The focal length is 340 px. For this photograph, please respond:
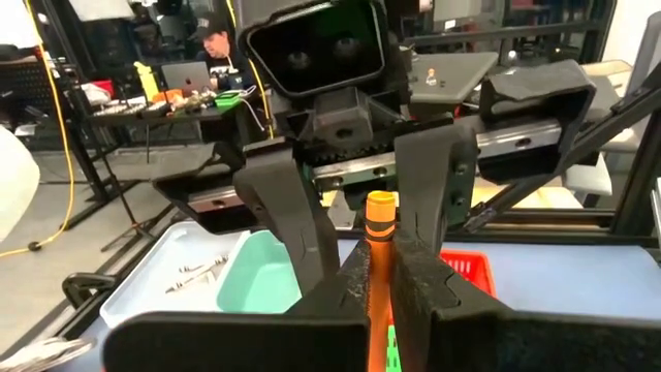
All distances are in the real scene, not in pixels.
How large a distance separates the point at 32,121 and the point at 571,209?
98.31 inches

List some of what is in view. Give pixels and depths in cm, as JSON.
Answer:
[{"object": "orange crayon", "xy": [377, 257], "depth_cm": 9.1}]

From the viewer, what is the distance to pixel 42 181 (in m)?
2.932

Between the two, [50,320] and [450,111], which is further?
[50,320]

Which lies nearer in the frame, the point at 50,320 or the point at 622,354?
the point at 622,354

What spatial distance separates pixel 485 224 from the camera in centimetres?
51.7

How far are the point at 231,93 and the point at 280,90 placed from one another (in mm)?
2019

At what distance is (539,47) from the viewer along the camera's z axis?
2910 millimetres

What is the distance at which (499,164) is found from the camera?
6.30 inches

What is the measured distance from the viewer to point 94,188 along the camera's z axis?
2486mm

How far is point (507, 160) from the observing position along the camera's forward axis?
0.158 metres

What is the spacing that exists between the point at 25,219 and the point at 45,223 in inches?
8.89

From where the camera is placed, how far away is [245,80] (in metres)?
2.100

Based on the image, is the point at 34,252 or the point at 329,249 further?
the point at 34,252

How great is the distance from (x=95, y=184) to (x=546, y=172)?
117.05 inches

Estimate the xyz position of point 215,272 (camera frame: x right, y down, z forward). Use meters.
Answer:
(-0.177, 0.124, 0.499)

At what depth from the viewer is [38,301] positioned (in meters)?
1.623

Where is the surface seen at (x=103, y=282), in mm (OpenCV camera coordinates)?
(-328, 133, 473)
